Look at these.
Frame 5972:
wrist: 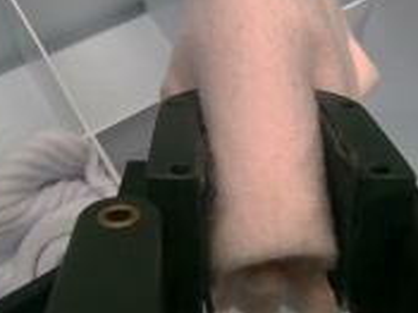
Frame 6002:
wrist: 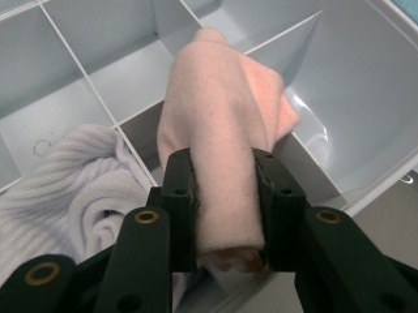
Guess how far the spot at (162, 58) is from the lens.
approx. 19.6 cm
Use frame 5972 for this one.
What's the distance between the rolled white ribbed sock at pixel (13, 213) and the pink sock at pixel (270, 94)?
approx. 8.2 cm
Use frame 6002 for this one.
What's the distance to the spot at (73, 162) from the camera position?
approx. 10.6 cm
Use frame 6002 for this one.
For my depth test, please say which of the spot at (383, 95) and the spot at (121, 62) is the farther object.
the spot at (121, 62)
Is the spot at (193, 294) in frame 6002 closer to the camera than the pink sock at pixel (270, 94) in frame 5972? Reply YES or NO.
NO
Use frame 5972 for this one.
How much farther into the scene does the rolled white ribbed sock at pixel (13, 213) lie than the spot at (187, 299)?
approx. 5.8 cm
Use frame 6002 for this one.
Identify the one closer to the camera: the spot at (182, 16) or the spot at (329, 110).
the spot at (182, 16)
